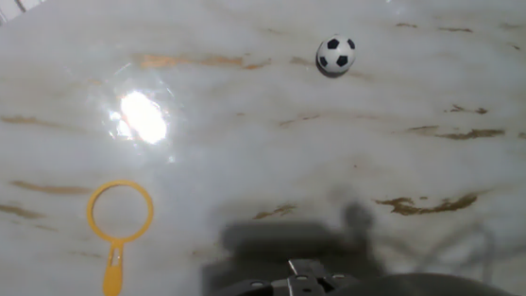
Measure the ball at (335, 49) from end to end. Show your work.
Actual size: about 3.5 cm
Edges: (335, 35), (335, 74)
Apparent size = 74 - 35 = 39 px
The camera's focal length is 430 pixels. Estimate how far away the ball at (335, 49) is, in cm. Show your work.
Distance = focal length * actual size / apparent size = 430 * 3.5 / 39 = 38.6 cm
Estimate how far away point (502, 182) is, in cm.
45.2
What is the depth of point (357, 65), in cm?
43.1
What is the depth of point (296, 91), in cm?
42.4
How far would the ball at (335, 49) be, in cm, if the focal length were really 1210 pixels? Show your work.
Distance = focal length * actual size / apparent size = 1210 * 3.5 / 39 = 108.6 cm
